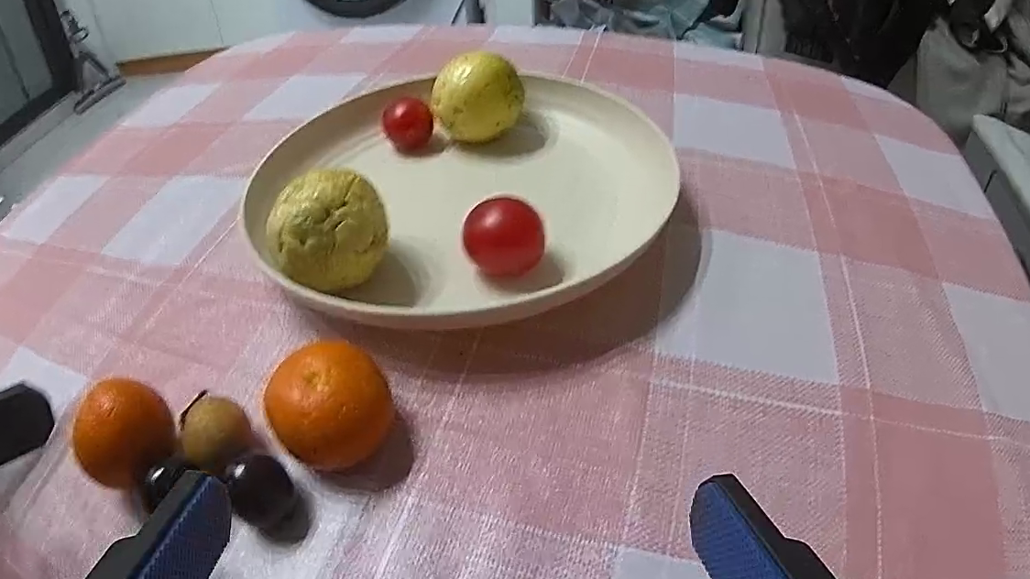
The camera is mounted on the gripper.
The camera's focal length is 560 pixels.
Would the centre of the photo get closer to the orange at pixel (x=330, y=405) if the orange at pixel (x=330, y=405) were nudged slightly rightward? Return JSON.
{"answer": "yes"}
To slide the small brown fruit at pixel (x=215, y=432) away from the centre of the photo, which side of it should I push, left or right? Return JSON.
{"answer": "right"}
